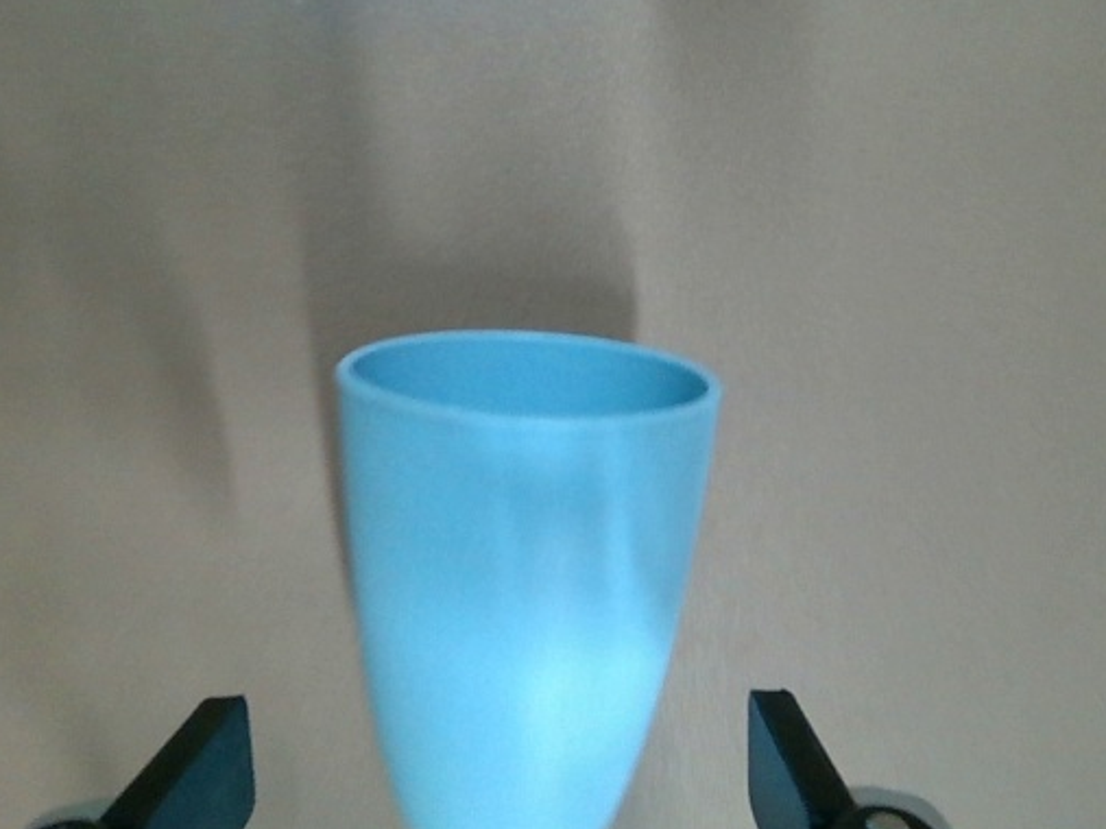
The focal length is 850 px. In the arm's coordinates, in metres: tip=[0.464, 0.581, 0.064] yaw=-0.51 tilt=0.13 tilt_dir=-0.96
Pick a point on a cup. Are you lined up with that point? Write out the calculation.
Cup: pixel (520, 572)
Going straight down, the gripper lands at: (497, 668)
Offset right in the picture: about 0.005 m
Offset up in the picture: about 0.022 m
Picture right, in the arm's axes = (cos(yaw), sin(yaw)) = (cos(-0.51), sin(-0.51)) = (0.873, -0.488)
Picture up, in the arm's axes = (-sin(yaw), cos(yaw)) = (0.488, 0.873)
Move = offset right * picture right + offset up * picture up = 0.005 * (0.873, -0.488) + 0.022 * (0.488, 0.873) = (0.015, 0.017) m
New position = tip + move = (0.464, 0.581) + (0.015, 0.017) = (0.479, 0.598) m
Distance to move = sqrt(0.015^2 + 0.017^2) = 0.023 m
Lined up (within 0.02 m)? 0.023 >= 0.02, so no
